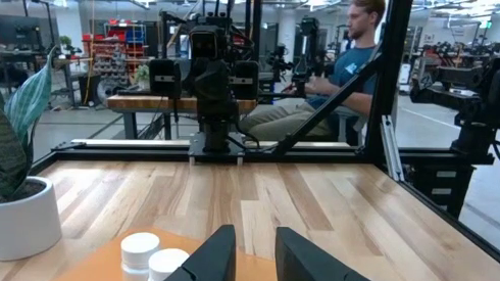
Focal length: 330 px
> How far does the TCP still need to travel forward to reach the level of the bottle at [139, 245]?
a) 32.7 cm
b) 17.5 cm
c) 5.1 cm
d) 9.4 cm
b
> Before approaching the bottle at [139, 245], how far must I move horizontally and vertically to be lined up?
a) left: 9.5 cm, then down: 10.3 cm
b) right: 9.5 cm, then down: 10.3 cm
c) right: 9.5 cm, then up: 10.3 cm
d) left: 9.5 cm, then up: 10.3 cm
a
